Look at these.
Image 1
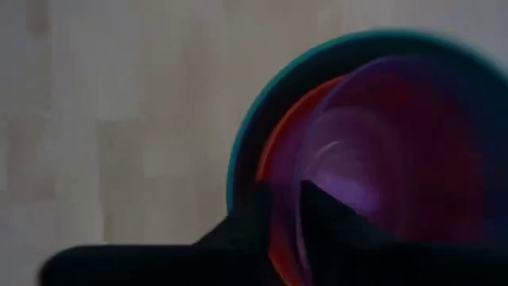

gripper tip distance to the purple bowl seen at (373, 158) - 79 millimeters
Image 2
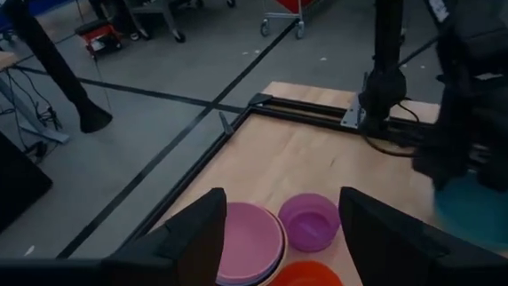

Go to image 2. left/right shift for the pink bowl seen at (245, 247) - Left by 34 millimeters
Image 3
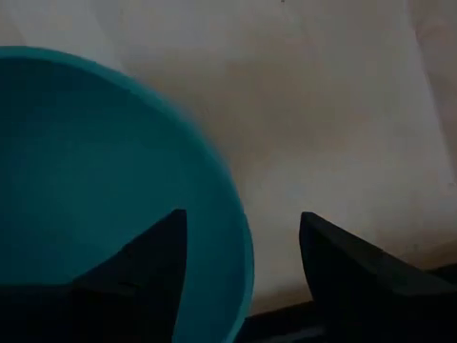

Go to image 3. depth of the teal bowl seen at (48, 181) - 175 millimeters
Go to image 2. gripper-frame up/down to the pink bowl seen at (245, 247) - Down by 252 millimeters
